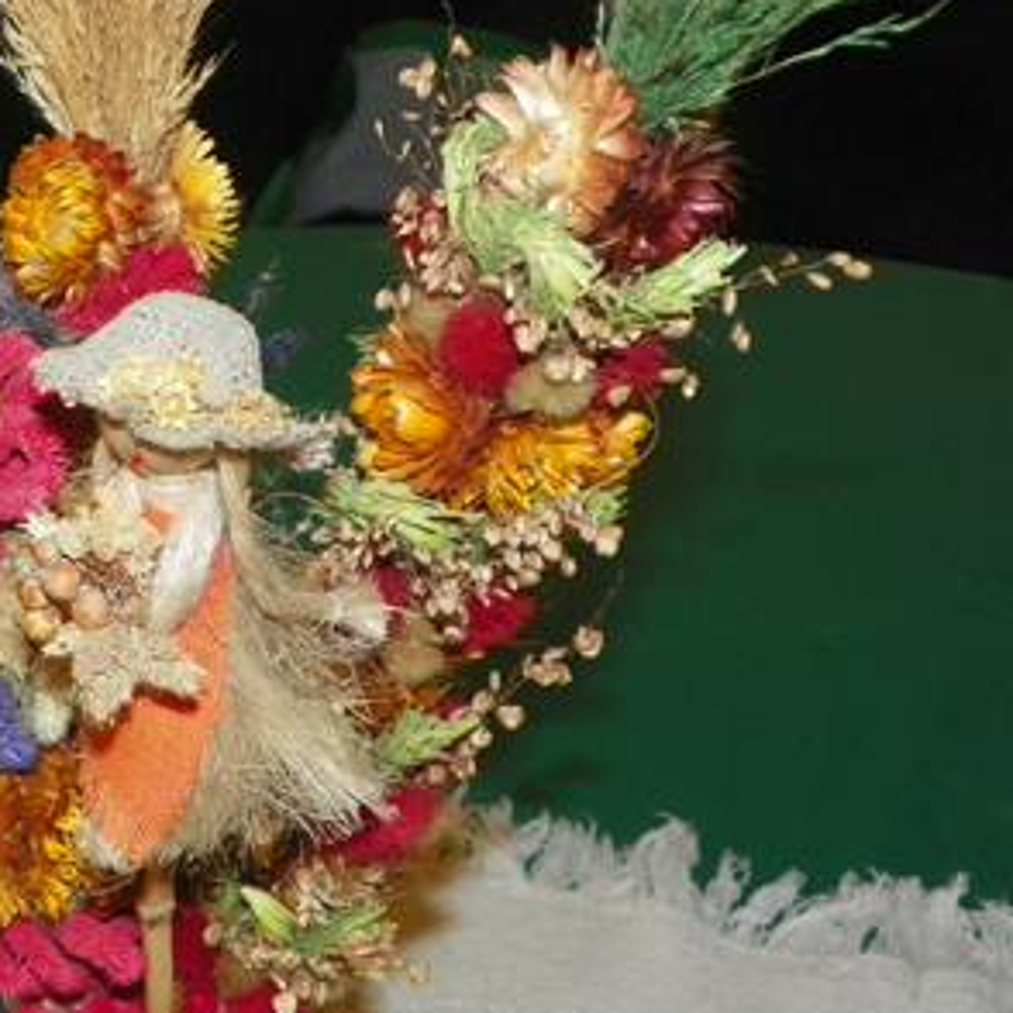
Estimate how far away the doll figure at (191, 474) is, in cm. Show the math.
Opposite edges: (195, 295), (249, 842)
Actual size ≈ 13.7 cm
Size in pixels = √((249 - 195)² + (842 - 295)²) = 550 px
Focal length ≈ 2230 px
Depth = focal length · actual size / size in pixels = 2230 · 13.7 / 550 = 55.5 cm
